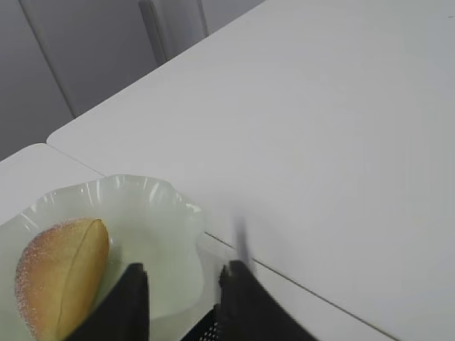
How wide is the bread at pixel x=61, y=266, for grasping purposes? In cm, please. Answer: 6.5 cm
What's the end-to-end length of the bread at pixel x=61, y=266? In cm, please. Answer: 10.3 cm
